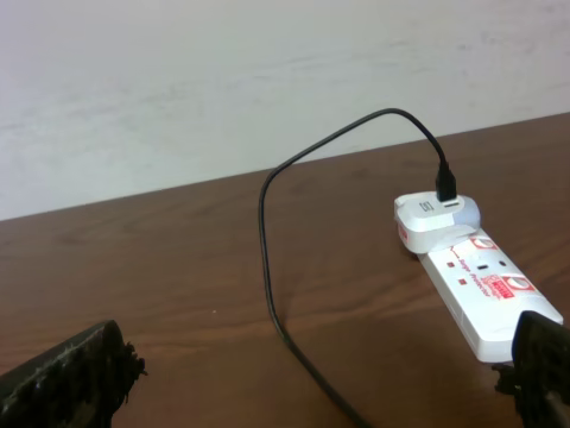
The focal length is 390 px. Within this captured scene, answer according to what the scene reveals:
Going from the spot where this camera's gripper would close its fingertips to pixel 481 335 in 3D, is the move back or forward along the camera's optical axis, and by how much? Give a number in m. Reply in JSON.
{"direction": "forward", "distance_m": 0.162}

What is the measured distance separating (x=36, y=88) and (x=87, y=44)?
99 mm

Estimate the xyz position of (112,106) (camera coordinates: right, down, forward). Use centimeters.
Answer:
(-24.8, -15.5, 56.9)

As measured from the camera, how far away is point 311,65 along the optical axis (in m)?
0.555

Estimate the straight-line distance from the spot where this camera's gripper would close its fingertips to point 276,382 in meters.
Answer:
0.213

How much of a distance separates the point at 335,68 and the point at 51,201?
1.624 ft

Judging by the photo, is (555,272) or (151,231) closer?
(555,272)

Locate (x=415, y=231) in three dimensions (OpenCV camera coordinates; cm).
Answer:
(11.5, 1.5, 33.3)

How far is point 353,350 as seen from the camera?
0.296 m

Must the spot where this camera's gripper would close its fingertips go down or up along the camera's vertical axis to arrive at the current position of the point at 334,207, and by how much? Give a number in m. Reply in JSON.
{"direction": "up", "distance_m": 0.043}

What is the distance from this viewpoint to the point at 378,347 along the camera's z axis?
0.293 meters

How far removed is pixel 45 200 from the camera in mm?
639

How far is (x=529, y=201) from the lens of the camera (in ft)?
1.372

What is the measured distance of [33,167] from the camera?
0.609 meters

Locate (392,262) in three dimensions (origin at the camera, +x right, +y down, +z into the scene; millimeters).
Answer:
(107, 48, 376)

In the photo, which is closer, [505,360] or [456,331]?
[505,360]

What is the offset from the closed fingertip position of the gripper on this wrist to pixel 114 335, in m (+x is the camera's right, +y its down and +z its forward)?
(-0.045, -0.006, -0.003)

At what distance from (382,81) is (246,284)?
375mm

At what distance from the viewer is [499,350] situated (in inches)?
10.01

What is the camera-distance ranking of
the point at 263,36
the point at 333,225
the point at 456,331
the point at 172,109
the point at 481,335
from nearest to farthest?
the point at 481,335, the point at 456,331, the point at 333,225, the point at 263,36, the point at 172,109

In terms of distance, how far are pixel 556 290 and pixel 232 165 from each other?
46.9cm

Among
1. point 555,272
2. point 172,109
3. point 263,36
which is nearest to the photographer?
point 555,272

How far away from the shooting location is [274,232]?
468mm

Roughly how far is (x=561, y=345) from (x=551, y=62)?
2.177 feet

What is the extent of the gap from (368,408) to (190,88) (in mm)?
477

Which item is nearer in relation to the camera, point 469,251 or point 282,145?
point 469,251

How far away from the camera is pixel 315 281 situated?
377 mm
